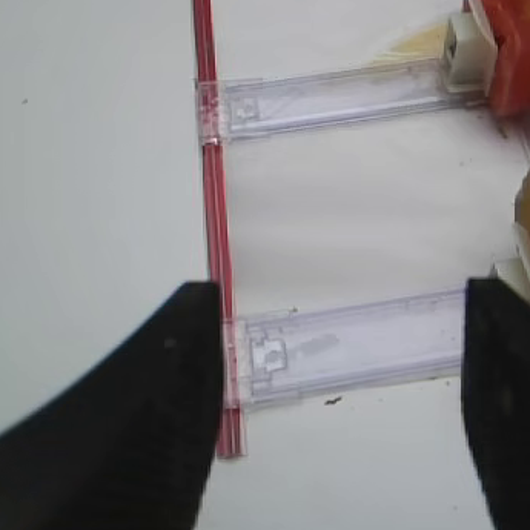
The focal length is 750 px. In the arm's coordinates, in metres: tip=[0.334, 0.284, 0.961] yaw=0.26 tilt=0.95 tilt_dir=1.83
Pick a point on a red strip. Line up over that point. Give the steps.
Red strip: pixel (215, 191)
Where the gripper would land: (338, 519)
Error right in the image ≈ -0.059 m
Error up in the image ≈ 0.150 m
Image right, in the arm's axes = (cos(yaw), sin(yaw)) = (cos(0.26), sin(0.26)) = (0.966, 0.257)
Image up, in the arm's axes = (-sin(yaw), cos(yaw)) = (-0.257, 0.966)
Move = error right × image right + error up × image up = -0.059 × (0.966, 0.257) + 0.150 × (-0.257, 0.966) = (-0.096, 0.130) m
New position = tip + move = (0.334, 0.284) + (-0.096, 0.130) = (0.238, 0.414) m
Distance to move = √((-0.096)² + 0.130²) = 0.162 m
Lined up before moving (within 0.02 m)? 0.162 ≥ 0.02, so no
